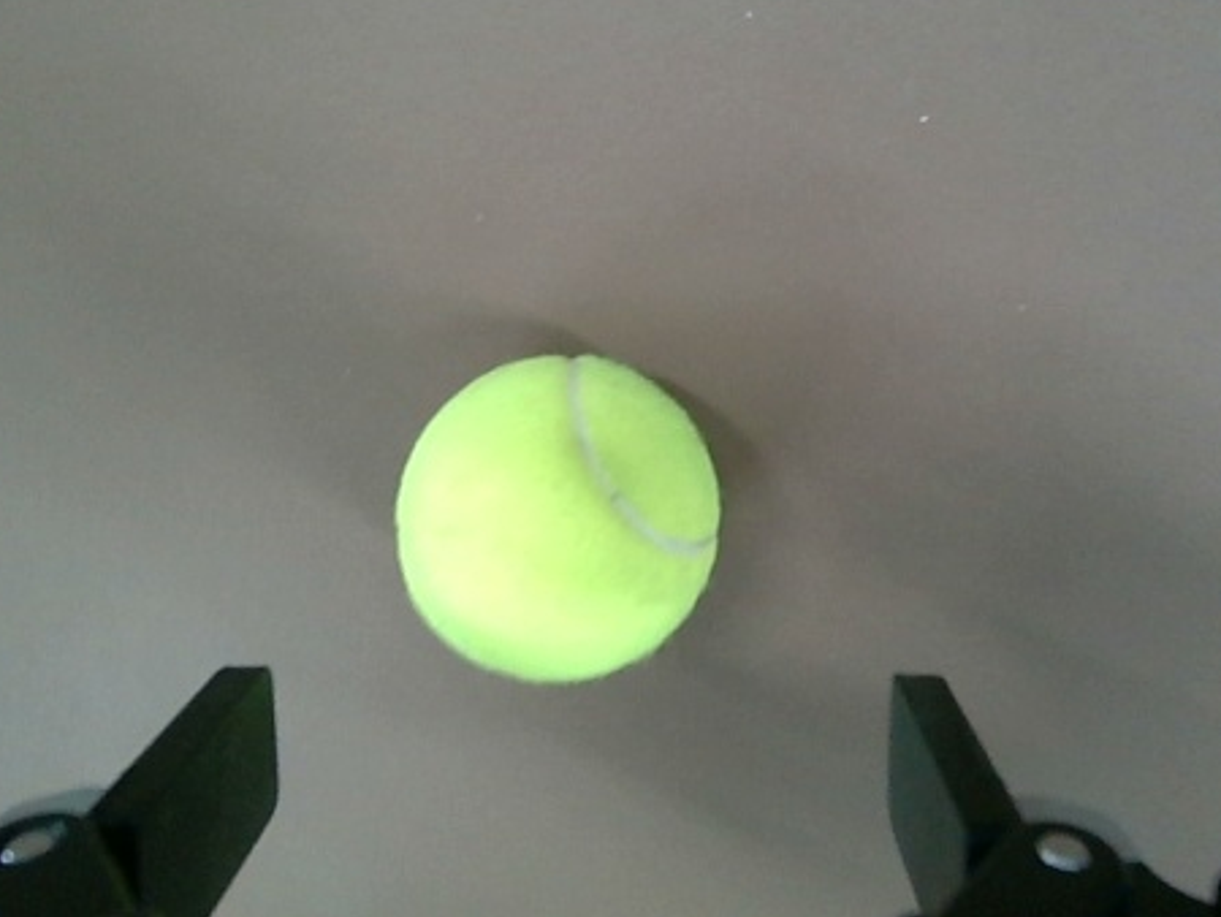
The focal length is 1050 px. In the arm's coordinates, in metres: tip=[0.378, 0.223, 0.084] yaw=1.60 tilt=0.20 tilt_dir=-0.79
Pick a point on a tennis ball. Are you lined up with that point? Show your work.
Tennis ball: pixel (560, 495)
Where the gripper would land: (618, 617)
Error right in the image ~ -0.009 m
Error up in the image ~ 0.022 m
Image right, in the arm's axes = (cos(yaw), sin(yaw)) = (cos(1.60), sin(1.60)) = (-0.029, 1.000)
Image up, in the arm's axes = (-sin(yaw), cos(yaw)) = (-1.000, -0.029)
Move = error right * image right + error up * image up = -0.009 * (-0.029, 1.000) + 0.022 * (-1.000, -0.029) = (-0.022, -0.010) m
New position = tip + move = (0.378, 0.223) + (-0.022, -0.010) = (0.356, 0.213) m
Length of the move = sqrt((-0.022)**2 + (-0.010)**2) = 0.024 m
Lined up (within 0.02 m)? 0.024 >= 0.02, so no
